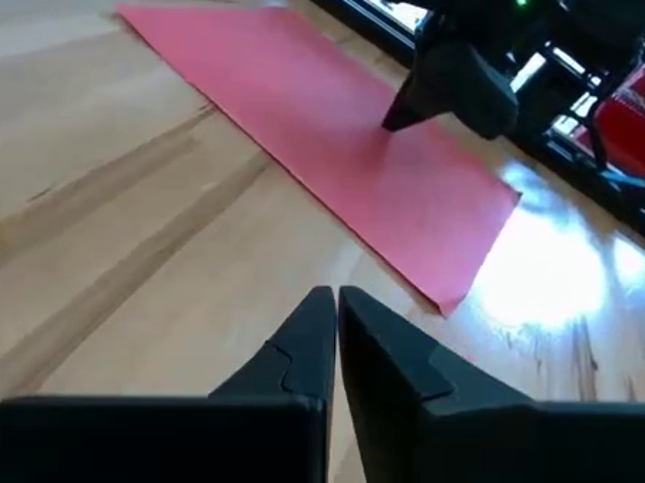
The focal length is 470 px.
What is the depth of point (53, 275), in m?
0.176
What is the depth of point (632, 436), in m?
0.035
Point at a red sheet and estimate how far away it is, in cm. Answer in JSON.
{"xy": [409, 189], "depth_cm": 34.3}
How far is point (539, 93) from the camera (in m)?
0.493
